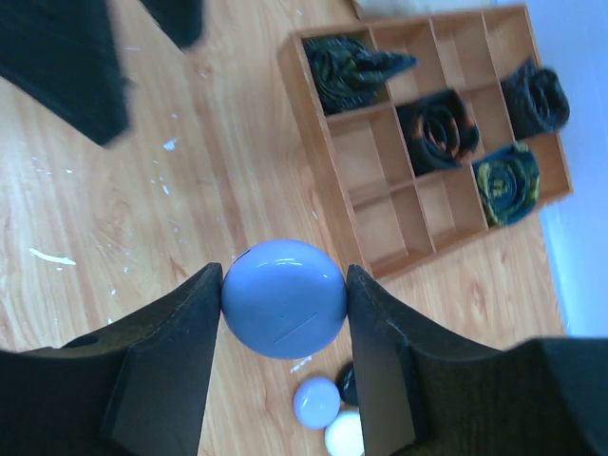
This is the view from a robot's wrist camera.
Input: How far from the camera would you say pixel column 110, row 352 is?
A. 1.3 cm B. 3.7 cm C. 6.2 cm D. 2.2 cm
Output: C.
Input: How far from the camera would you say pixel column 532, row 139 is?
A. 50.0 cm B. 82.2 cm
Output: A.
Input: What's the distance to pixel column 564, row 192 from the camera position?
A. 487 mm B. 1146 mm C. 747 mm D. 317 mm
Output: A.
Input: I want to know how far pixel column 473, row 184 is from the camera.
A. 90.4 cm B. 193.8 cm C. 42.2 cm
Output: C.
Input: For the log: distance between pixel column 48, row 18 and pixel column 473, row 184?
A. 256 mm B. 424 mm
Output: B.
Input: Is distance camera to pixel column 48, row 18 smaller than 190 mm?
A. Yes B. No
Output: A.
